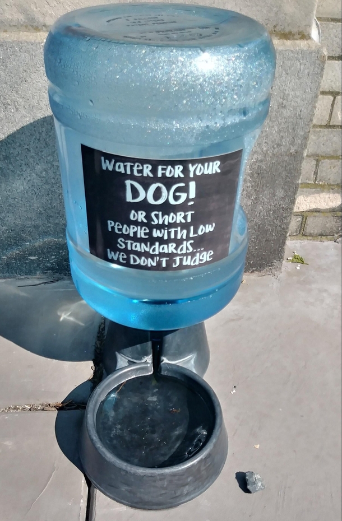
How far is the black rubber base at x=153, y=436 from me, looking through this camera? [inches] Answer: Its depth is about 33.5 inches.
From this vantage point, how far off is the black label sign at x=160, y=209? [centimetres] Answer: Around 73.6 centimetres.
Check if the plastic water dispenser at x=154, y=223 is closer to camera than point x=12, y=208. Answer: yes
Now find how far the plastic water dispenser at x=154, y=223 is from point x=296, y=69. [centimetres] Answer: About 36.6 centimetres.
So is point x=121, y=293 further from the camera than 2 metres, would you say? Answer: no
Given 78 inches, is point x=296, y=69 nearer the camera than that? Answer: yes
